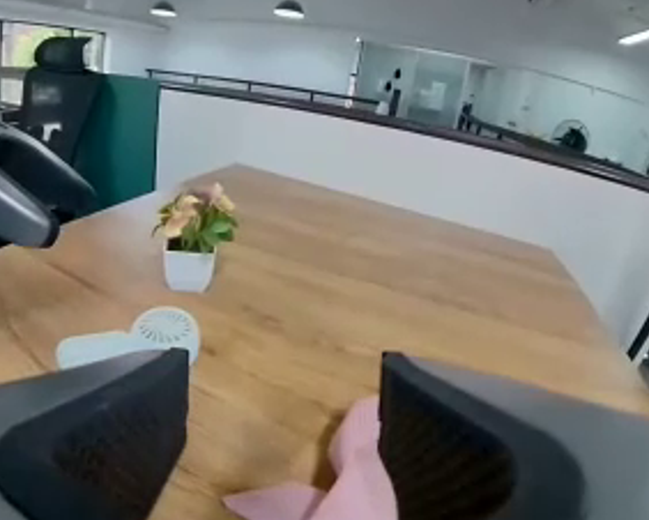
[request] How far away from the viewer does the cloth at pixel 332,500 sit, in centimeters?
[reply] 23.1 centimeters
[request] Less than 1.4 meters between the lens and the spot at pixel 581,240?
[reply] Yep
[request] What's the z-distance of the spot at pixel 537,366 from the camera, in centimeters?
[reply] 47.9 centimeters
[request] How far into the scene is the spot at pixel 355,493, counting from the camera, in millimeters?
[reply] 233 millimeters
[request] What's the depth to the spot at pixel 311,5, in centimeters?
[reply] 496.2 centimeters
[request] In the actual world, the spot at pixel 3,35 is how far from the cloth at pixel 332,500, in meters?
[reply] 6.326 meters
